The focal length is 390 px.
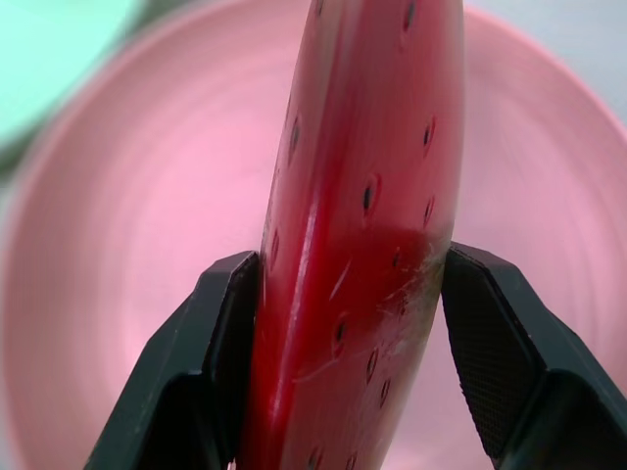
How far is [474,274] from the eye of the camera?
78 millimetres

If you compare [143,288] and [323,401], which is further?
[143,288]

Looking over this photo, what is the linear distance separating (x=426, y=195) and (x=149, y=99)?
113mm

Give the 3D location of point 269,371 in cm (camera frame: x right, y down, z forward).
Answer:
(-0.6, 2.3, 6.4)

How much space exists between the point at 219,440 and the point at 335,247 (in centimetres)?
3.7

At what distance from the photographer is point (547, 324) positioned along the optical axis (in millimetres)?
64

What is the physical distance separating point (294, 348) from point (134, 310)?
96mm

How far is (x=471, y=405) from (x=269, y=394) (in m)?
0.04

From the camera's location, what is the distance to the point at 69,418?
11.9cm

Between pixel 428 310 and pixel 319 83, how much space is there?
0.201 feet

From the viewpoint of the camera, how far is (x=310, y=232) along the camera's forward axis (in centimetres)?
6.3

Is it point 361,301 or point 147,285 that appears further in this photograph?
point 147,285

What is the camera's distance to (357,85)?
0.06 metres

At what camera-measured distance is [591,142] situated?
0.14 meters

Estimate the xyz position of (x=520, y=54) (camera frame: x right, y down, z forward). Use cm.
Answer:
(7.8, -6.6, 14.0)

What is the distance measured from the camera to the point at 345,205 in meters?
0.07

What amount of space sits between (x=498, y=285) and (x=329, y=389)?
3.6 centimetres

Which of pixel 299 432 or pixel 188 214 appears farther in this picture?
pixel 188 214

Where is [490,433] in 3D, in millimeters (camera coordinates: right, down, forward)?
(34, 37, 71)

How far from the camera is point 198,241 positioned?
0.14 meters

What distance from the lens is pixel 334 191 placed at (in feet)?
0.21
